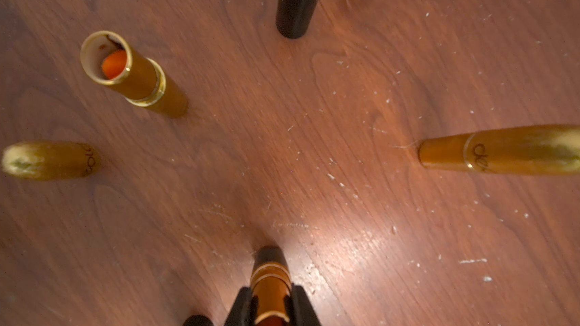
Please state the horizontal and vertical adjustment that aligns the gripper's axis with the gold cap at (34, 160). Aligning the claw with the gold cap at (34, 160) in gripper coordinates takes 10.6cm left and 4.4cm up.
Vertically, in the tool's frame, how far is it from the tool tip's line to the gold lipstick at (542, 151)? In the gripper frame, the gold lipstick at (542, 151)'s up/down displacement from the approach line is 5.3cm up.
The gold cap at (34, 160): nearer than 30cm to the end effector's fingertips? Yep.
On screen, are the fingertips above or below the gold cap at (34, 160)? The fingertips appear below the gold cap at (34, 160) in the photo.
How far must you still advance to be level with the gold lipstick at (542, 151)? The axial distance from the jaws to the gold lipstick at (542, 151) is 1.7cm.
